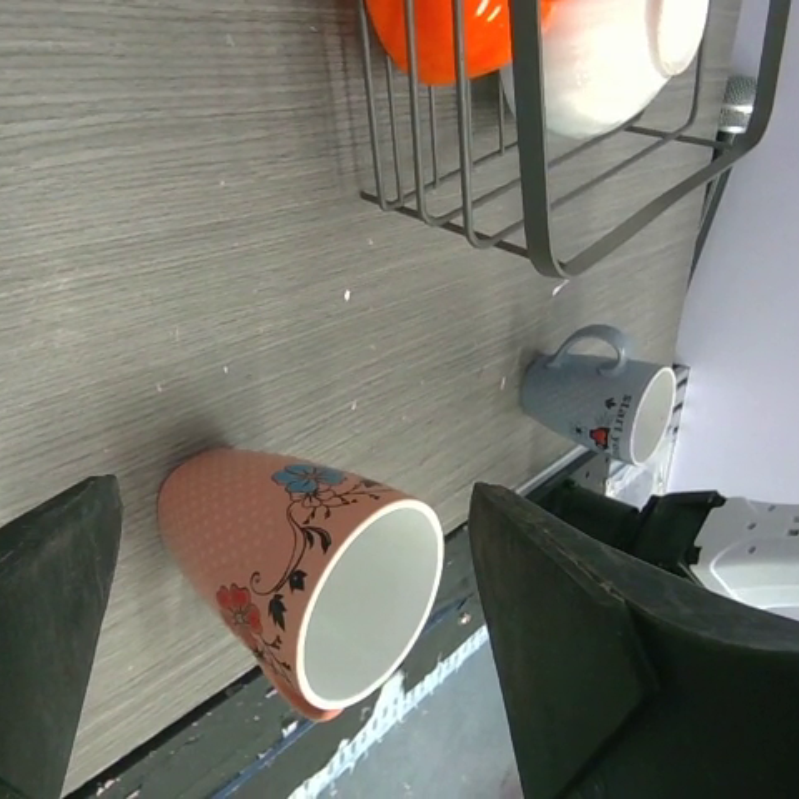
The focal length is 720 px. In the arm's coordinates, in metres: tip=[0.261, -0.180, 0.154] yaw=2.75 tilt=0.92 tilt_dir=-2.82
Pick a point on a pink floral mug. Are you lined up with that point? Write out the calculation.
Pink floral mug: pixel (307, 548)
Going straight down, the gripper lands at: (2, 363)
Gap right in the picture ≈ 0.056 m
Gap up in the picture ≈ -0.056 m
Picture right, in the arm's axes = (cos(yaw), sin(yaw)) = (cos(2.75), sin(2.75)) = (-0.924, 0.382)
Picture up, in the arm's axes = (-sin(yaw), cos(yaw)) = (-0.382, -0.924)
Move = gap right · picture right + gap up · picture up = 0.056 · (-0.924, 0.382) + (-0.056) · (-0.382, -0.924) = (-0.030, 0.073) m
New position = tip + move = (0.261, -0.180) + (-0.030, 0.073) = (0.231, -0.107) m
Length of the move = √((-0.030)² + 0.073²) = 0.079 m
Lined up (within 0.02 m)? 0.079 ≥ 0.02, so no
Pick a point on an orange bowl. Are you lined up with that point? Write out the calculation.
Orange bowl: pixel (435, 50)
Going straight down, the gripper lands at: (2, 363)
Gap right in the picture ≈ 0.166 m
Gap up in the picture ≈ 0.107 m
Picture right, in the arm's axes = (cos(yaw), sin(yaw)) = (cos(2.75), sin(2.75)) = (-0.924, 0.382)
Picture up, in the arm's axes = (-sin(yaw), cos(yaw)) = (-0.382, -0.924)
Move = gap right · picture right + gap up · picture up = 0.166 · (-0.924, 0.382) + 0.107 · (-0.382, -0.924) = (-0.194, -0.035) m
New position = tip + move = (0.261, -0.180) + (-0.194, -0.035) = (0.067, -0.215) m
Length of the move = √((-0.194)² + (-0.035)²) = 0.197 m
Lined up (within 0.02 m)? 0.197 ≥ 0.02, so no
